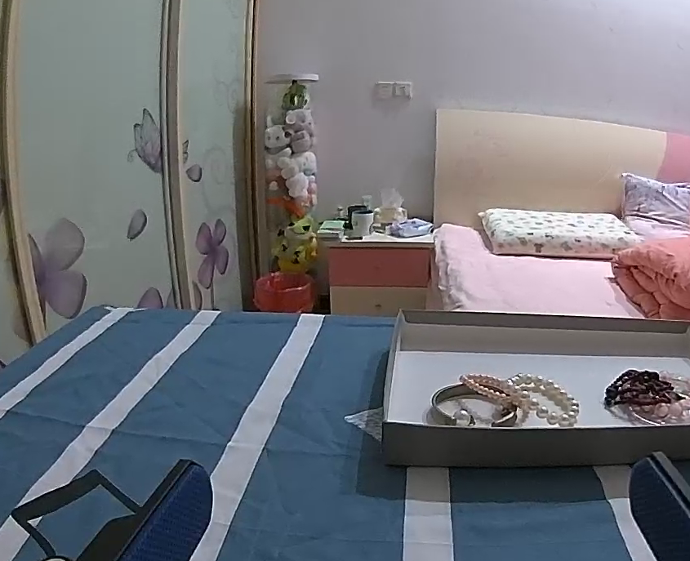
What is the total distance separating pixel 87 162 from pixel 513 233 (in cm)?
154.6

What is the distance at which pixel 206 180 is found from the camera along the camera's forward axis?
1.89 metres

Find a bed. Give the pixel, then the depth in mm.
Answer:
(546, 285), 1579 mm

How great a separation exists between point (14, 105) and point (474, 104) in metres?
1.99

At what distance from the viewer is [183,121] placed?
1.59 metres

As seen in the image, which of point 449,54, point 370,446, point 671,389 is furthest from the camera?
point 449,54

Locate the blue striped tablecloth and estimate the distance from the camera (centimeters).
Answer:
(301,407), 39.7 centimeters

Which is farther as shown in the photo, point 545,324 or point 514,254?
point 514,254

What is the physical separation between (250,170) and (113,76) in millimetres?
1210

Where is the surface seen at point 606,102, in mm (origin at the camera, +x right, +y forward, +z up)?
(1260, 2157, 917)

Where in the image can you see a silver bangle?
(460, 405)

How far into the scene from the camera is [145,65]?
1379 millimetres

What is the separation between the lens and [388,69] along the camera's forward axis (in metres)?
2.26

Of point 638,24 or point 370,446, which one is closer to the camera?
point 370,446

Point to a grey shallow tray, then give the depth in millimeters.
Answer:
[579,442], 293 millimeters

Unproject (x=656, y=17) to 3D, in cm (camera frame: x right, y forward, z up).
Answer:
(153.1, 198.4, 141.5)

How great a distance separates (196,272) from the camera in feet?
5.96

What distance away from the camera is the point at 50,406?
0.39 metres

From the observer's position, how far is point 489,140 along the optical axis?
2.23 metres

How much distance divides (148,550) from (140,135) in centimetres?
154.0

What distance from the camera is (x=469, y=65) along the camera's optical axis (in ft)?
7.23
